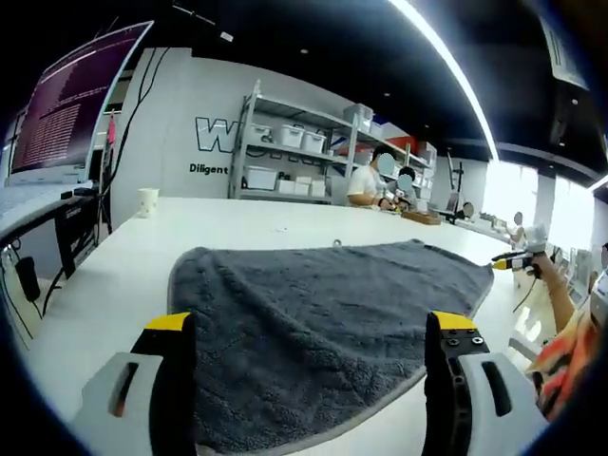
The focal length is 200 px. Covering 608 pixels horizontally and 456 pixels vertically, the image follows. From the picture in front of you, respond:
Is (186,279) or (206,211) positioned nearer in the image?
(186,279)

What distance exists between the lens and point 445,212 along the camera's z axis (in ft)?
6.403

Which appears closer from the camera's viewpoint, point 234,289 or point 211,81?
point 234,289

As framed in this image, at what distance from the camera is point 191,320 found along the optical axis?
9.2cm

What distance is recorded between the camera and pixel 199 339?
13.8cm

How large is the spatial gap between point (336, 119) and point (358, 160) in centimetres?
94.8

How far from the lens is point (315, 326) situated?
0.190m

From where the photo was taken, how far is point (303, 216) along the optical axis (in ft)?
2.722

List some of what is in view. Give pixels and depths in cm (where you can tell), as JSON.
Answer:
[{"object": "paper cup", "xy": [147, 201], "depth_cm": 44.6}, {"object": "monitor", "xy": [76, 104]}, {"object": "dark grey towel", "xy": [323, 299], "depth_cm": 24.3}, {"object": "white table", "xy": [114, 275]}]

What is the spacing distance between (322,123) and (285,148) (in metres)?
1.055

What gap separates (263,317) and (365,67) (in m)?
3.157

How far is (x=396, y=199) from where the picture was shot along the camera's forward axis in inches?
69.97

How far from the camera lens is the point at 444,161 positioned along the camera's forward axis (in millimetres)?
5024

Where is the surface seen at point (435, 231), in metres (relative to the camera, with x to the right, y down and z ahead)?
(0.772, 0.022, 1.040)

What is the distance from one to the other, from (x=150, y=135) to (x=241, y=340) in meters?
2.716

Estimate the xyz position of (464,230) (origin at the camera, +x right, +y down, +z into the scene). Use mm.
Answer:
(1424, 24, 1427)

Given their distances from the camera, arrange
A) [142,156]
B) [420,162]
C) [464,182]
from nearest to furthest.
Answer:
1. [142,156]
2. [420,162]
3. [464,182]

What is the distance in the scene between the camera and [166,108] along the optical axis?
1.718 metres
